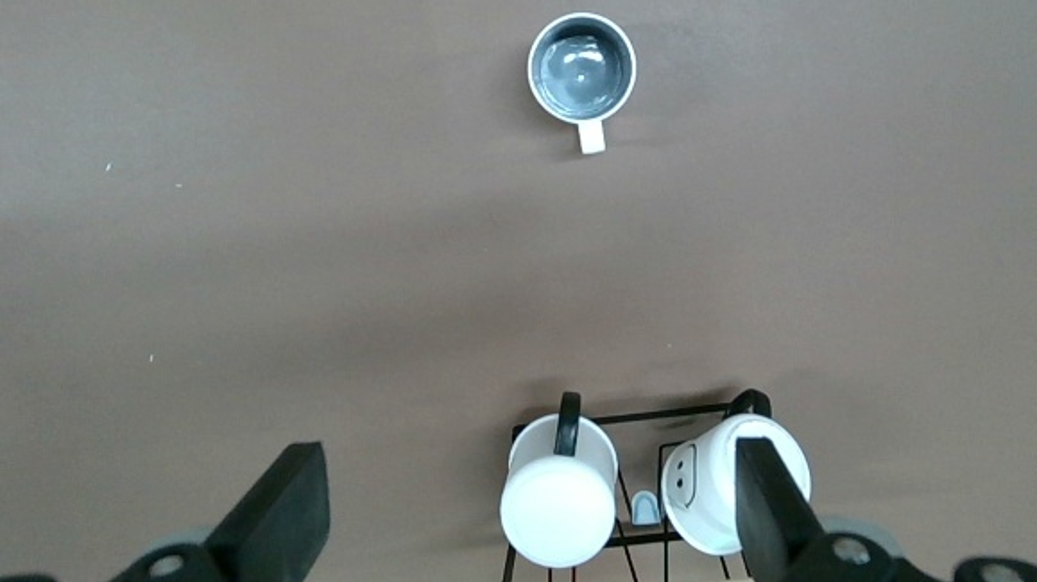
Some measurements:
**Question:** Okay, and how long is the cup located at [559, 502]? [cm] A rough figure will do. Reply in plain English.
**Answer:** Measured end to end, the cup located at [559, 502] is approximately 13 cm.

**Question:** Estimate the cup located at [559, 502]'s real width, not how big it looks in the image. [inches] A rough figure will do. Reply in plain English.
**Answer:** The width of the cup located at [559, 502] is 3 in.

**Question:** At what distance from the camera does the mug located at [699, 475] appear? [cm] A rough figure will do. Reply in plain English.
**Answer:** The estimated depth of the mug located at [699, 475] from the camera is 54 cm.

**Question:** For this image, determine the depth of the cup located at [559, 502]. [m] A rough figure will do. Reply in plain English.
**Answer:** The distance from the camera to the cup located at [559, 502] is 0.52 m.

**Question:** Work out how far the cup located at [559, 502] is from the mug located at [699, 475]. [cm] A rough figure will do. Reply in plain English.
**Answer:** Between the cup located at [559, 502] and the mug located at [699, 475], the distance is 11 cm.

